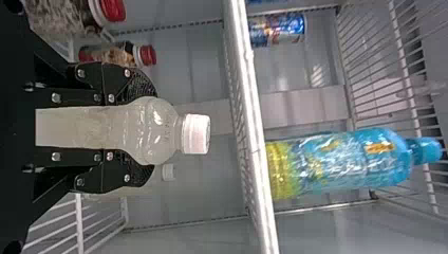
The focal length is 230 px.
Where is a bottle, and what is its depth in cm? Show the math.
Position in the image: (365, 158)
Opposite edges: (351, 133), (358, 187)
Size in the image = √((358 − 351)² + (187 − 133)²) = 54 px
Physical size ≈ 5.9 cm
Depth = focal length × physical size / size in the image = 230 × 5.9 / 54 = 25.1 cm
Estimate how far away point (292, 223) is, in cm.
42.9
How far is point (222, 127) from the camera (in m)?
0.546
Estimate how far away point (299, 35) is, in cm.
40.7
